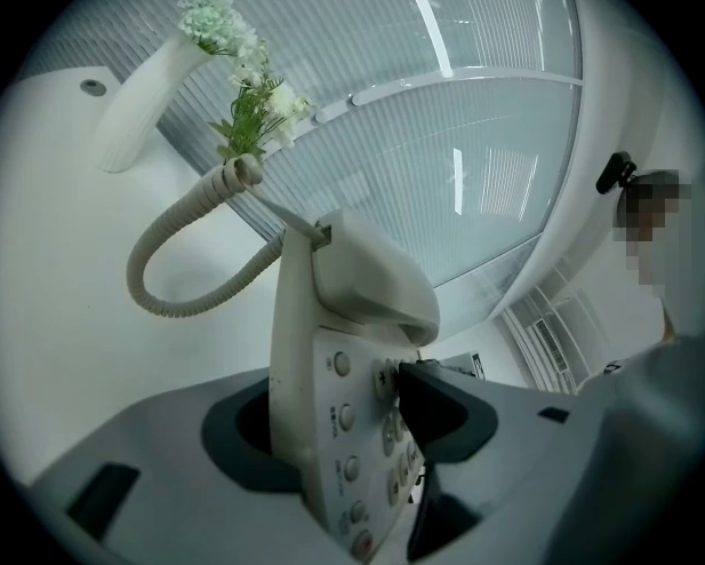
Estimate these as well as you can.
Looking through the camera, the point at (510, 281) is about 147.5cm away.
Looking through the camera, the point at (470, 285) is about 121.6cm away.
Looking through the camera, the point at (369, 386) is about 7.1cm away.
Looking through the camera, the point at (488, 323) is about 268.3cm away.
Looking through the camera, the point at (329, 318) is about 6.4cm away.
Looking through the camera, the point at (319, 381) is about 5.1cm away.
